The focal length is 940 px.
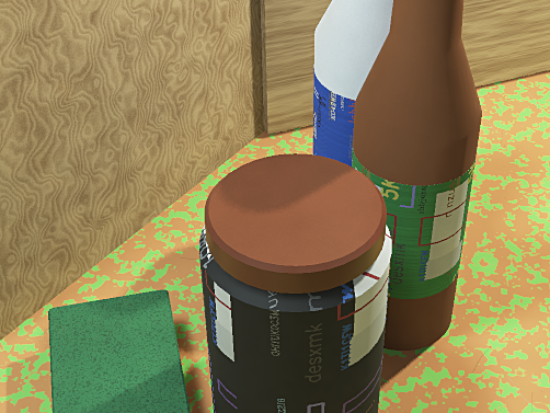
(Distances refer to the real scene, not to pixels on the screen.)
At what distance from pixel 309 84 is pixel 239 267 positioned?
299 millimetres

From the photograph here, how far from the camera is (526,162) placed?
0.634m

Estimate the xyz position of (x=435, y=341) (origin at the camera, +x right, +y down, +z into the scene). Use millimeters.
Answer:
(88, 74, 513)

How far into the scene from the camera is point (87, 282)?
0.553m

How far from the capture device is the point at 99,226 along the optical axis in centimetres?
55.2

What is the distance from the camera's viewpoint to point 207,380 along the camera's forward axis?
0.495 m

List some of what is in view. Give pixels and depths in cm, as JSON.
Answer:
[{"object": "sponge", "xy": [118, 393], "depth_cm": 45.2}, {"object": "bottle", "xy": [422, 125], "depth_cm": 41.6}, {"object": "jar", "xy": [295, 311], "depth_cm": 36.9}]

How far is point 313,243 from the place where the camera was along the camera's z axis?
0.369 metres

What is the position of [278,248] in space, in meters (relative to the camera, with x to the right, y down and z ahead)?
(0.002, 0.016, 0.368)

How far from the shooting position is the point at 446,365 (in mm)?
501

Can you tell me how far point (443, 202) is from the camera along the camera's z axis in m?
0.444

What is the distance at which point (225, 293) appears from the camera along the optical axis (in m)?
0.379
